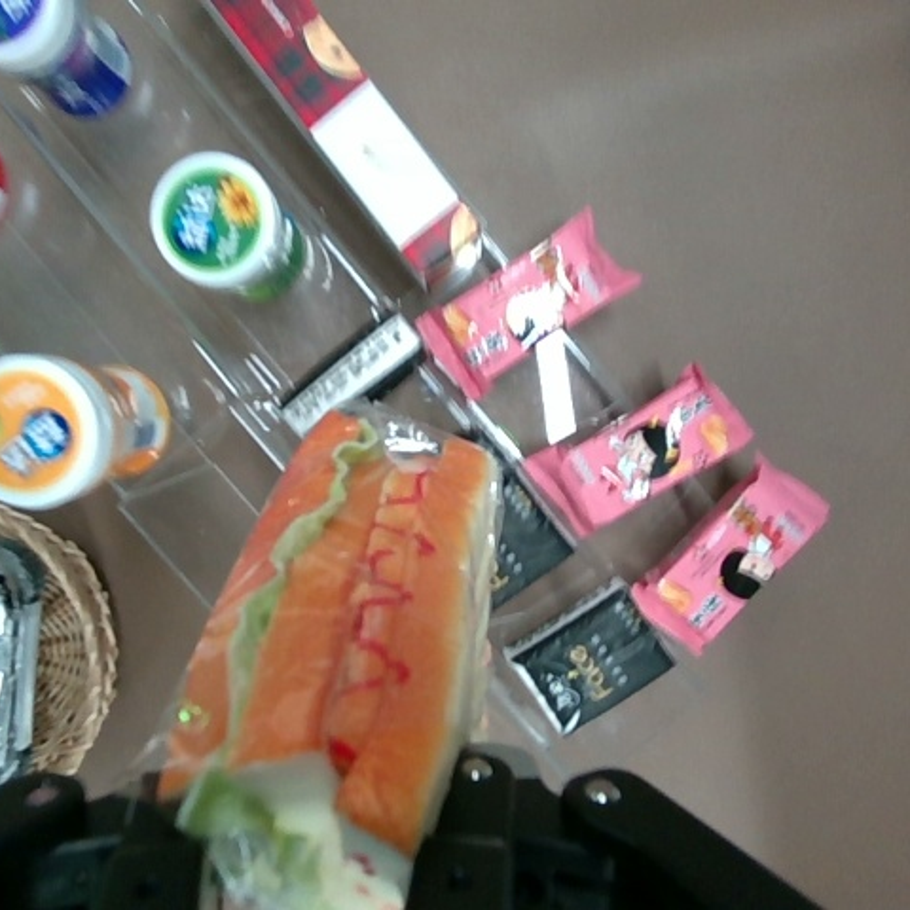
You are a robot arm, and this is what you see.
Is the black packet at pixel (590, 658)'s width under 100 millimetres? Return JSON.
=> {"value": true}
Give me the range from the camera to the black packet at pixel (590, 658). Use mm. Return JSON.
=> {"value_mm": 381}
